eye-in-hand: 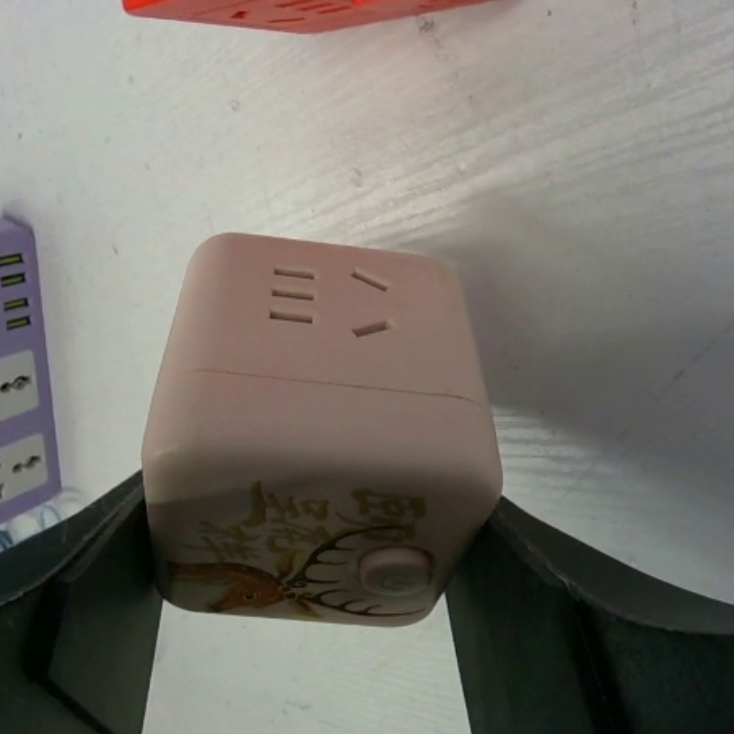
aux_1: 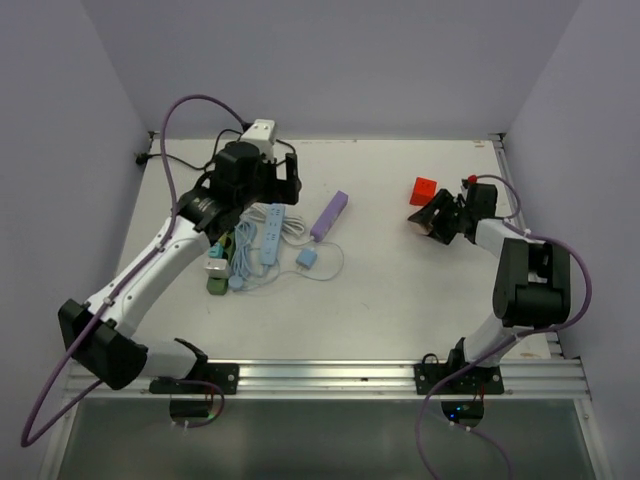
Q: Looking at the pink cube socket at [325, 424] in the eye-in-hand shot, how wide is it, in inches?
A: 2.2
